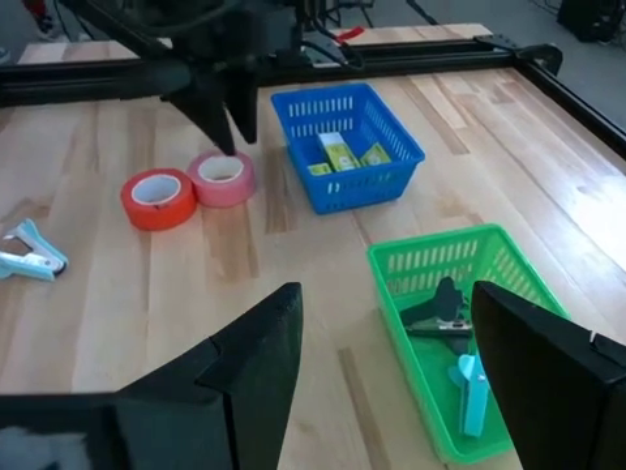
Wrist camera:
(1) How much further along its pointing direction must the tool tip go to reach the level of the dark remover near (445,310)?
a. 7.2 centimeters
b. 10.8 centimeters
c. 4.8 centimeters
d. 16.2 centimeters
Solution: d
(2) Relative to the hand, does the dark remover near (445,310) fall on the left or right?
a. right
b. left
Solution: a
